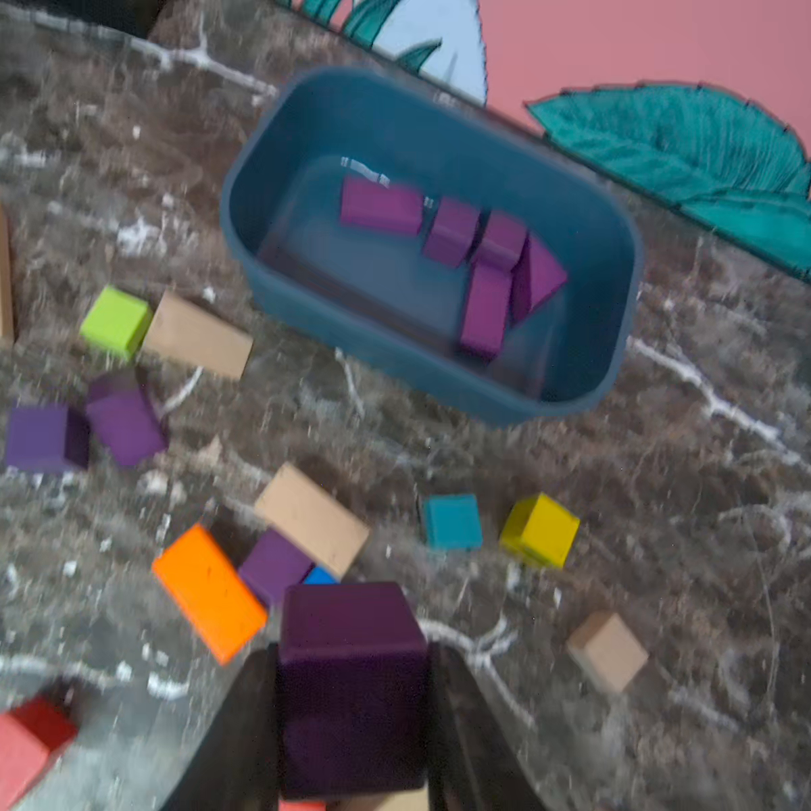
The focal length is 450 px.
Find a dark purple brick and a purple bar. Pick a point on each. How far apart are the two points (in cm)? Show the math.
Dark purple brick: at (47, 437), depth ≈ 23.8 cm
Purple bar: at (376, 207), depth ≈ 32.5 cm
Offset across the image ≈ 23.3 cm
Depth offset = 32.5 - 23.8 = 8.7 cm
Straight-line distance = sqrt(offset across the image^2 + depth offset^2) = sqrt(23.3^2 + 8.7^2) = 24.9 cm
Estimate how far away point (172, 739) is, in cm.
23.5
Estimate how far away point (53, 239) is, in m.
0.303
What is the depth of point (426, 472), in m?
0.295
